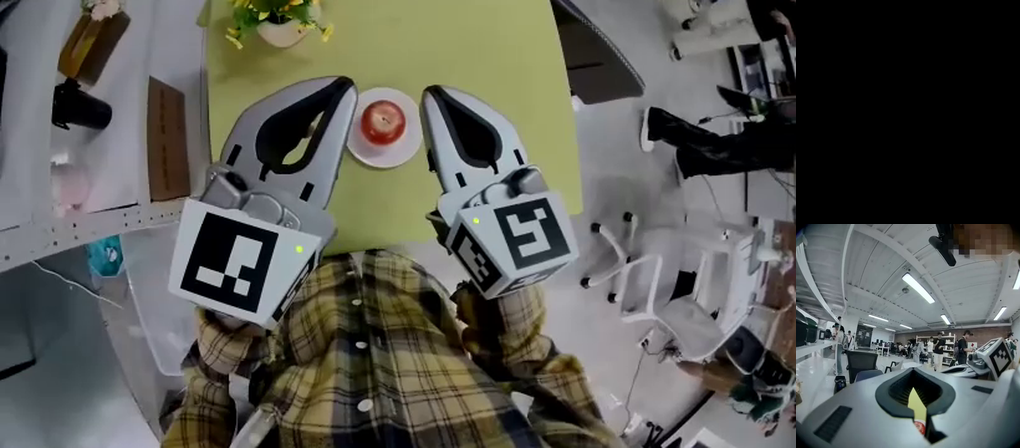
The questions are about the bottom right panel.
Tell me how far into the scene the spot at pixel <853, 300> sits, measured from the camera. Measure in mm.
2552 millimetres

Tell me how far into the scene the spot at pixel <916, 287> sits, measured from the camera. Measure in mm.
1395 millimetres

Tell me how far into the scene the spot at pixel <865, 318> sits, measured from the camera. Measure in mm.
4845 millimetres

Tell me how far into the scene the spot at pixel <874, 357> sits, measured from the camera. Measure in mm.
1009 millimetres

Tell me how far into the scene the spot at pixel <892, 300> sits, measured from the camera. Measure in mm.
2581 millimetres

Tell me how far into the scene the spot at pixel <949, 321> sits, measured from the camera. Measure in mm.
3121 millimetres

